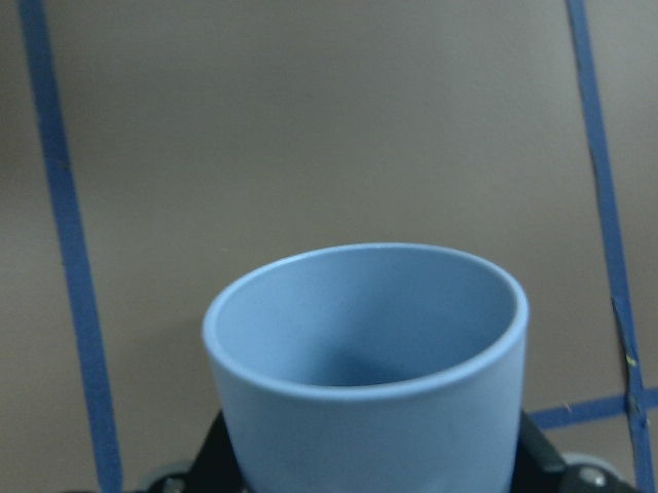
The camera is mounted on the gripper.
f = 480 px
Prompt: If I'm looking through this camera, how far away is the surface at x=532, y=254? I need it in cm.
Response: I'd say 23.2 centimetres.

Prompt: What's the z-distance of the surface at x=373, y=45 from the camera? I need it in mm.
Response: Estimated at 220 millimetres.

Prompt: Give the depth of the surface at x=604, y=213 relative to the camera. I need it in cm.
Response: I'd estimate 23.7 centimetres.

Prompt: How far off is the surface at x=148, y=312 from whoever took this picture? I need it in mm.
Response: 207 millimetres.

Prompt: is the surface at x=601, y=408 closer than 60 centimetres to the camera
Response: Yes.

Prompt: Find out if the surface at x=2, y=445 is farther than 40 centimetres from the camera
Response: No.

